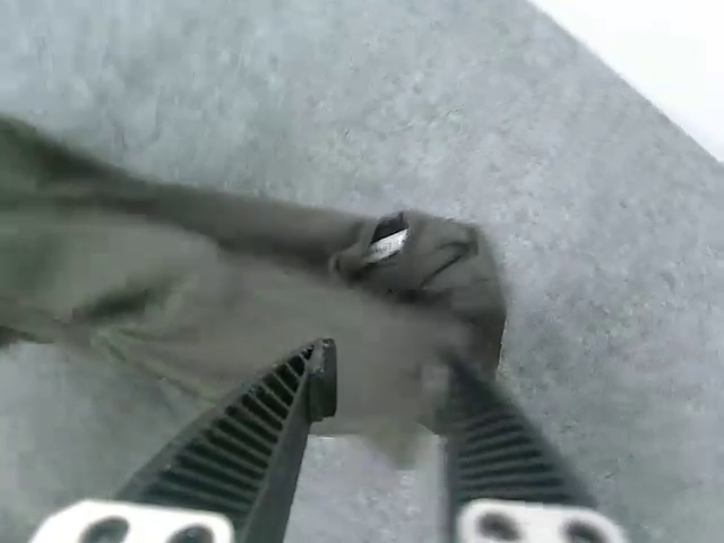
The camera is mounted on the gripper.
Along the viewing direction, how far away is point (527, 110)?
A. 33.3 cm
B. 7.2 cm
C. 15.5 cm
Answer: A. 33.3 cm
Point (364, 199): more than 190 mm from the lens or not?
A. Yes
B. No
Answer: A. Yes
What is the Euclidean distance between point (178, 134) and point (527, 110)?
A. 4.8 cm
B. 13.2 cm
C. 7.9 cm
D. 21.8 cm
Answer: D. 21.8 cm
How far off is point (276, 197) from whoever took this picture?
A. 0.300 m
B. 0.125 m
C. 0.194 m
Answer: A. 0.300 m
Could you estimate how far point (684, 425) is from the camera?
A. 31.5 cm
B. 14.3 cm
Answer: A. 31.5 cm
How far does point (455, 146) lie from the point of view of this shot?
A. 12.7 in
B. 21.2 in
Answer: A. 12.7 in
